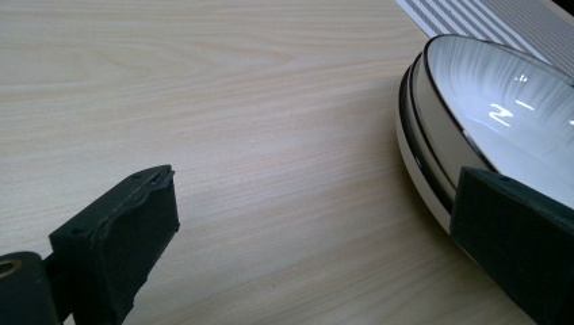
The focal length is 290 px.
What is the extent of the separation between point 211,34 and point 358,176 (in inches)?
5.41

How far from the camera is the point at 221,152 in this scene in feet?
0.50

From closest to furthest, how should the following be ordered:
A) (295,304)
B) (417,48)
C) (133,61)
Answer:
(295,304)
(133,61)
(417,48)

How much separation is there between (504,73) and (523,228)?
0.596ft

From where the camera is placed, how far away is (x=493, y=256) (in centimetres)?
7.6

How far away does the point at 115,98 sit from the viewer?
0.503 feet

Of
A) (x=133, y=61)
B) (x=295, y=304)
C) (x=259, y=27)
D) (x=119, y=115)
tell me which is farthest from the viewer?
(x=259, y=27)

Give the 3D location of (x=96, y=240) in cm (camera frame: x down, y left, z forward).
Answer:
(1.5, 3.7, 5.6)

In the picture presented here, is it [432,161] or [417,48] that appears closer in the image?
[432,161]

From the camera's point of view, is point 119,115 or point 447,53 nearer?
point 119,115

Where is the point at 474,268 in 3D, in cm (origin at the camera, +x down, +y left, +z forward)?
(5.5, -9.7, 15.1)

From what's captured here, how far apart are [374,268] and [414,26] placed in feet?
0.82

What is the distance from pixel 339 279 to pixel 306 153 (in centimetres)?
6.8

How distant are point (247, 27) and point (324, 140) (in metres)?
0.11

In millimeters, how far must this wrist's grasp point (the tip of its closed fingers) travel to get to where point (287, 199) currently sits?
35

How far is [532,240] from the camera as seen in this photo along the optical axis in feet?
0.22

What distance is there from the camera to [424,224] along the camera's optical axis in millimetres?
158

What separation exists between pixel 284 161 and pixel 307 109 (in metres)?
0.04

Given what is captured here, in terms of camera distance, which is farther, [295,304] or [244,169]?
[244,169]

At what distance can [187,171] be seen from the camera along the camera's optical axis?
5.54 inches

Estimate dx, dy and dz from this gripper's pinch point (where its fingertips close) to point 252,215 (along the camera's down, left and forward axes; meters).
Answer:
(0.017, 0.026, 0.023)

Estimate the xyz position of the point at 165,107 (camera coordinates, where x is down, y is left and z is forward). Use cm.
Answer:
(-3.0, 6.5, 15.8)

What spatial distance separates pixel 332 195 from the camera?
15.4 centimetres

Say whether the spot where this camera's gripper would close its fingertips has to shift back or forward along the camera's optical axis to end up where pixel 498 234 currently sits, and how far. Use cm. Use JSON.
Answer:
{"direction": "back", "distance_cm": 4.0}

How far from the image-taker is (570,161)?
19.2 centimetres

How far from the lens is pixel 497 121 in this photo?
0.21 meters

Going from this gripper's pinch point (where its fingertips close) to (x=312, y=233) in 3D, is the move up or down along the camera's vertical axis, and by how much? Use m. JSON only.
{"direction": "down", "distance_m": 0.026}
